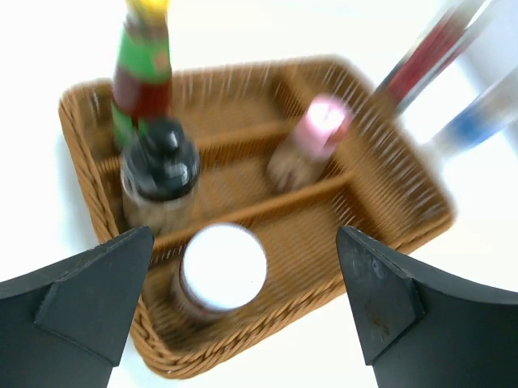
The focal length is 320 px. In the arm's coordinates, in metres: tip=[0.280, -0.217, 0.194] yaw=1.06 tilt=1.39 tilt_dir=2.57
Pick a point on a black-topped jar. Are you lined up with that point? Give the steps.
Black-topped jar: pixel (160, 159)
Going straight down, the gripper lands at: (211, 277)
Error right in the image ≈ -0.045 m
Error up in the image ≈ 0.074 m
Image right, in the arm's axes = (cos(yaw), sin(yaw)) = (cos(1.06), sin(1.06)) = (0.489, 0.872)
Image up, in the arm's axes = (-sin(yaw), cos(yaw)) = (-0.872, 0.489)
Move = error right · image right + error up · image up = -0.045 · (0.489, 0.872) + 0.074 · (-0.872, 0.489) = (-0.087, -0.003) m
Target = tip + move = (0.280, -0.217) + (-0.087, -0.003) = (0.193, -0.220) m
Distance to move = √((-0.087)² + (-0.003)²) = 0.087 m
Lined up (within 0.02 m)? 0.087 ≥ 0.02, so no
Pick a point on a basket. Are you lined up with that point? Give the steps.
Basket: pixel (238, 111)
Going straight down, the gripper lands at: (211, 277)
Error right in the image ≈ 0.037 m
Error up in the image ≈ 0.250 m
Image right, in the arm's axes = (cos(yaw), sin(yaw)) = (cos(1.06), sin(1.06)) = (0.489, 0.872)
Image up, in the arm's axes = (-sin(yaw), cos(yaw)) = (-0.872, 0.489)
Move = error right · image right + error up · image up = 0.037 · (0.489, 0.872) + 0.250 · (-0.872, 0.489) = (-0.200, 0.155) m
Target = tip + move = (0.280, -0.217) + (-0.200, 0.155) = (0.080, -0.062) m
Distance to move = √((-0.200)² + 0.155²) = 0.253 m
Lined up (within 0.02 m)? 0.253 ≥ 0.02, so no
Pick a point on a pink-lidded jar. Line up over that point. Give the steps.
Pink-lidded jar: pixel (299, 161)
Going straight down, the gripper lands at: (211, 277)
Error right in the image ≈ 0.094 m
Error up in the image ≈ 0.142 m
Image right, in the arm's axes = (cos(yaw), sin(yaw)) = (cos(1.06), sin(1.06)) = (0.489, 0.872)
Image up, in the arm's axes = (-sin(yaw), cos(yaw)) = (-0.872, 0.489)
Move = error right · image right + error up · image up = 0.094 · (0.489, 0.872) + 0.142 · (-0.872, 0.489) = (-0.078, 0.151) m
Target = tip + move = (0.280, -0.217) + (-0.078, 0.151) = (0.202, -0.066) m
Distance to move = √((-0.078)² + 0.151²) = 0.170 m
Lined up to begin with (within 0.02 m)? 0.170 ≥ 0.02, so no
